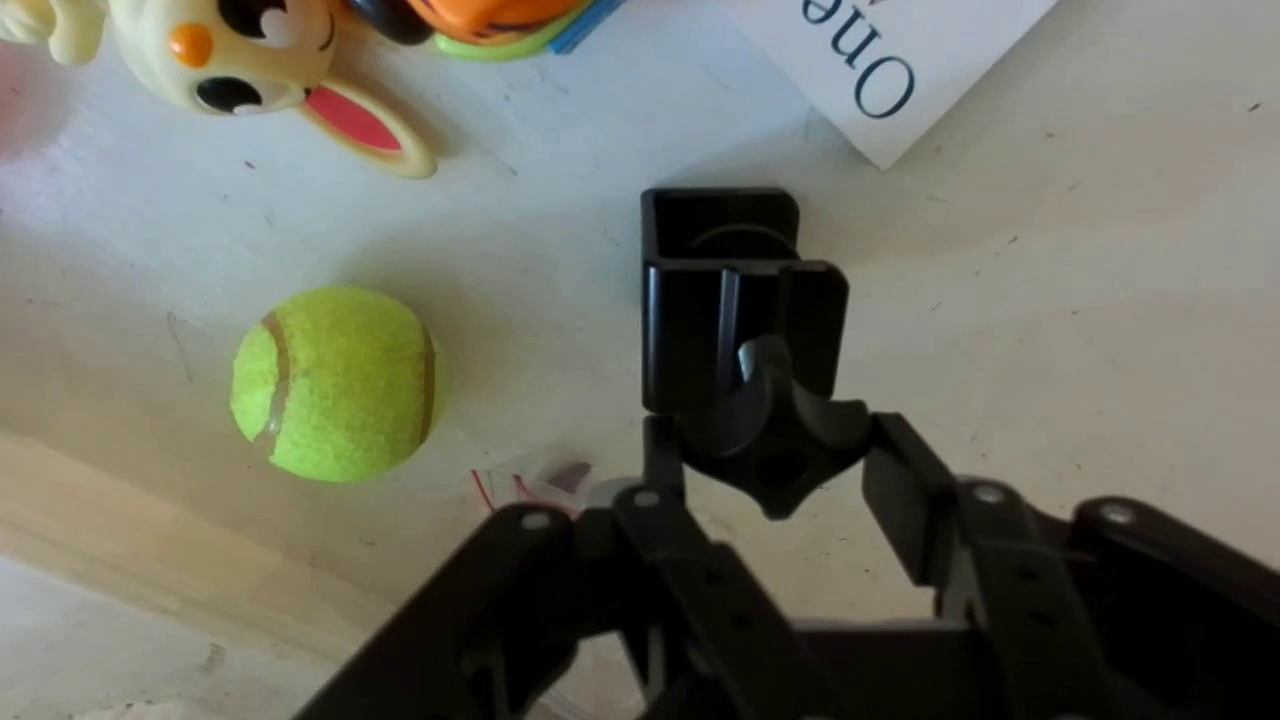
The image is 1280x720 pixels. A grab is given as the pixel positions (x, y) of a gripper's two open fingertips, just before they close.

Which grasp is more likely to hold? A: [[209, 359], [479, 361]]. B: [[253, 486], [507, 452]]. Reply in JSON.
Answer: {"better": "A", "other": "slips"}

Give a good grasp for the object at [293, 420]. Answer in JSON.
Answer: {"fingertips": [[214, 310], [470, 422]]}

